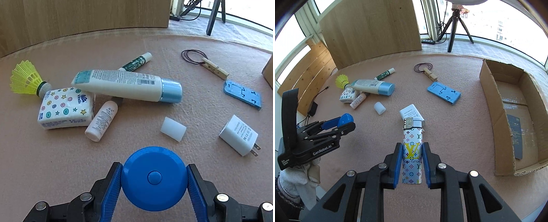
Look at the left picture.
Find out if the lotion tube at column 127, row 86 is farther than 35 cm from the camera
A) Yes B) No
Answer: B) No
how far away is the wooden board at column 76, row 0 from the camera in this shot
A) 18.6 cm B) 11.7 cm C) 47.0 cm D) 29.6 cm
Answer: D) 29.6 cm
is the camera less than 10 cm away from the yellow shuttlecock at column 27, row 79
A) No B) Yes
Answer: A) No
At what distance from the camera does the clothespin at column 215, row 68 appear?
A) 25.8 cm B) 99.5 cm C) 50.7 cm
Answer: A) 25.8 cm
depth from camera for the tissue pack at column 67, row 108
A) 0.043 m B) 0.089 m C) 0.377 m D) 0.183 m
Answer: D) 0.183 m
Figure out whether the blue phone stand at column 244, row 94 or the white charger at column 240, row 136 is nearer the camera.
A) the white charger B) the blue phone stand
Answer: A) the white charger
